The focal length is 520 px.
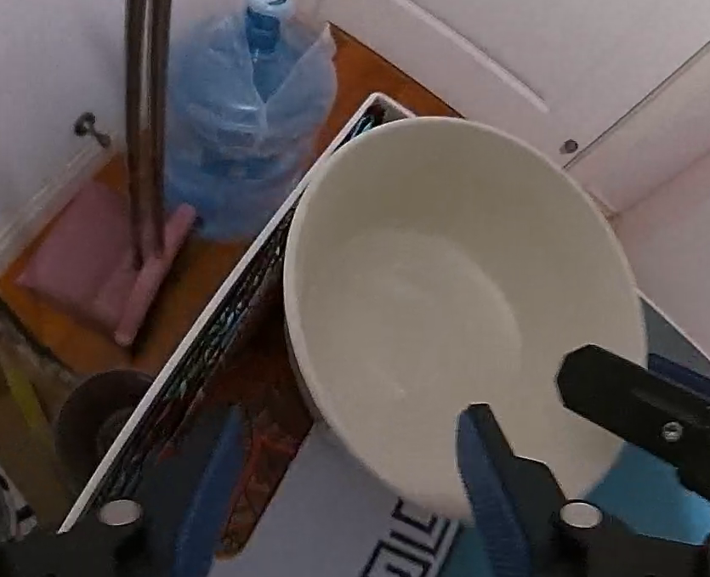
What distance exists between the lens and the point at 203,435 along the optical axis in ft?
0.324

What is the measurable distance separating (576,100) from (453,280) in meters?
1.026

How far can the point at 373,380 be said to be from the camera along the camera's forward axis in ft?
0.488

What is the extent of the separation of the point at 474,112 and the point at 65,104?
0.897 meters

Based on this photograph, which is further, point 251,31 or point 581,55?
point 581,55

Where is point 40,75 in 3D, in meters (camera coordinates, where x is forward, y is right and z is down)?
(0.588, -0.436, -0.299)

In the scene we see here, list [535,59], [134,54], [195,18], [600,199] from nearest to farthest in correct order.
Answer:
[134,54] < [195,18] < [535,59] < [600,199]

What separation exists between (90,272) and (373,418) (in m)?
0.819

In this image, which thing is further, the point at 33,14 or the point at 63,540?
the point at 33,14

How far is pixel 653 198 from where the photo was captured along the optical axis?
41.37 inches

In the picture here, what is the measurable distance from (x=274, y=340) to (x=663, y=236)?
1.020m

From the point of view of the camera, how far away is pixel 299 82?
26.07 inches

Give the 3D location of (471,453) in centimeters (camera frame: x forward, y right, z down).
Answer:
(10.3, 2.4, 3.4)

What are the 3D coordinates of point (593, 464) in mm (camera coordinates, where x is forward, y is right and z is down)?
(127, 66, 48)

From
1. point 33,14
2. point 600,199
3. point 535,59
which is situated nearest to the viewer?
point 33,14

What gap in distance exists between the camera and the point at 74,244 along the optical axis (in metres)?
0.824

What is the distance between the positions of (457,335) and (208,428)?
89mm

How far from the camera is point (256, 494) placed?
0.128 meters

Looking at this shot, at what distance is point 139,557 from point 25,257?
92.6cm

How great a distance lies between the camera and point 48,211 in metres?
0.821

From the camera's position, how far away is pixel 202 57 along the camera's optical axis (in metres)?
0.631

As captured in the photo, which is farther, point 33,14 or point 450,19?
point 450,19

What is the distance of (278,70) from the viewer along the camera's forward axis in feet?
2.119
